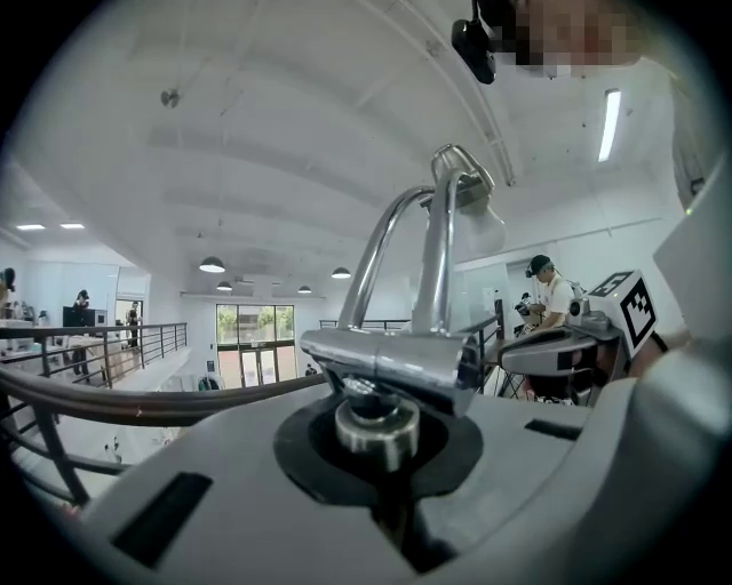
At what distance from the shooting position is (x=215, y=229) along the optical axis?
3.651m

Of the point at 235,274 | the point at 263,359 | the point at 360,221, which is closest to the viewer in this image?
the point at 360,221

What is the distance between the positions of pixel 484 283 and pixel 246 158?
6.443 metres

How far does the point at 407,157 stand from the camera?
8.006 ft

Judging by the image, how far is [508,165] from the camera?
2008 millimetres

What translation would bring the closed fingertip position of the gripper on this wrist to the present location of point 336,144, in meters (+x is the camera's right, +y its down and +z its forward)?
(-0.496, -2.378, 2.094)

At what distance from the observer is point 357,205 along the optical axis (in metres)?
3.856

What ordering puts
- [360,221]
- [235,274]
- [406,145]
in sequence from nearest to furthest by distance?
[406,145] → [360,221] → [235,274]

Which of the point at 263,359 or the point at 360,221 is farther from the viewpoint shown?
the point at 263,359

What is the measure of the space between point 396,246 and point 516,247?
3.137 m

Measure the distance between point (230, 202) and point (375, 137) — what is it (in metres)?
3.344

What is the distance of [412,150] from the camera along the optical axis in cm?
229.0

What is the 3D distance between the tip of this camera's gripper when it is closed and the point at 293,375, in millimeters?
9399

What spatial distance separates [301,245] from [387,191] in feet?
11.234

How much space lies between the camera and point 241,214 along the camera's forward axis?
135.90 inches

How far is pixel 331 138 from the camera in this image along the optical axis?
208.4cm

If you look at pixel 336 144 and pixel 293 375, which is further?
pixel 293 375

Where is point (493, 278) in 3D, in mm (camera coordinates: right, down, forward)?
(3733, -408, 4467)

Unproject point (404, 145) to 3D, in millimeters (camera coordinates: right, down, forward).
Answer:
(573, -2310, 2207)

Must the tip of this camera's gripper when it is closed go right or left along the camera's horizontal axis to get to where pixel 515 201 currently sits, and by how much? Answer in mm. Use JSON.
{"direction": "right", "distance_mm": 2903}

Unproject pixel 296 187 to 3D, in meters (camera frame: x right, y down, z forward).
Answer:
(-1.449, -2.127, 3.064)

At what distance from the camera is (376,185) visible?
3.219 metres

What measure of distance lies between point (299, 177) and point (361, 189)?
129.3cm

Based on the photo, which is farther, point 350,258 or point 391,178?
point 350,258

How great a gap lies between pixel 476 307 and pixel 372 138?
16.732 feet

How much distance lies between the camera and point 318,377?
1.680ft

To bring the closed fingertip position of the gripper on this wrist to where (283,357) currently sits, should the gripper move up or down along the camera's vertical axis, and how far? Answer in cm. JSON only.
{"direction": "down", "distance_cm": 309.7}
